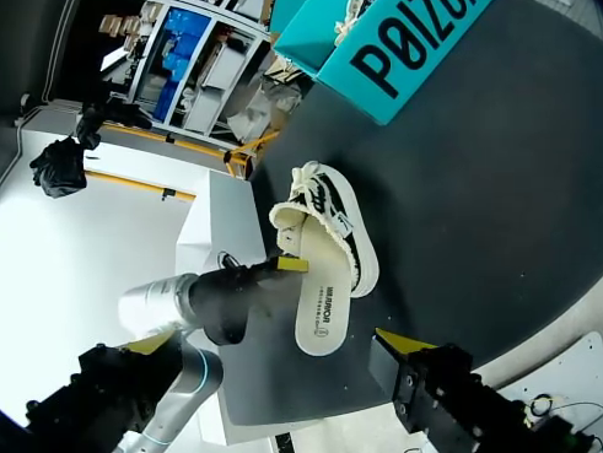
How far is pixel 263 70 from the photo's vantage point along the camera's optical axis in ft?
7.002

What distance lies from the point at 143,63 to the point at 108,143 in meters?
0.789

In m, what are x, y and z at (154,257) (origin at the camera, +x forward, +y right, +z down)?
(1.644, -1.061, 0.211)

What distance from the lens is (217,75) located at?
1871 millimetres

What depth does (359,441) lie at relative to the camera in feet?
3.174

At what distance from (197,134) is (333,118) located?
2166 mm

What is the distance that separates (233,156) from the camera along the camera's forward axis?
93.24 inches

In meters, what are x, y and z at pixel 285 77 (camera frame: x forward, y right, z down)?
(1.638, -0.091, -1.071)

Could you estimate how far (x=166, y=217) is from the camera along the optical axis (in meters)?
1.875

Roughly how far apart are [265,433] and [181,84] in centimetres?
263.8

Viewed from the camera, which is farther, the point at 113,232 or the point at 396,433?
the point at 113,232

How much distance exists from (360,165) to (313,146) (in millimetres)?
162

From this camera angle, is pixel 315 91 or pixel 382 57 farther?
pixel 315 91

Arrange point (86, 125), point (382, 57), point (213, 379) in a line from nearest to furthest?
point (382, 57), point (213, 379), point (86, 125)

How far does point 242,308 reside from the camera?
34.3 cm

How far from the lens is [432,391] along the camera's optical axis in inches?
1.99

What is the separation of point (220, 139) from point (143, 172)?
0.951 meters

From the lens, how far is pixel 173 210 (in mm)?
1951

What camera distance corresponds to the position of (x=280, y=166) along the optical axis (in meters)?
0.661

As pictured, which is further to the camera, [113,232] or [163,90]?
[163,90]

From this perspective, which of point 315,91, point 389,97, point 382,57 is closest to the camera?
point 382,57

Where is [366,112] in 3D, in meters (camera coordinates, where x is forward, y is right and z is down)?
(0.373, 0.105, -0.181)

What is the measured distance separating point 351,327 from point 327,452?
136.4cm
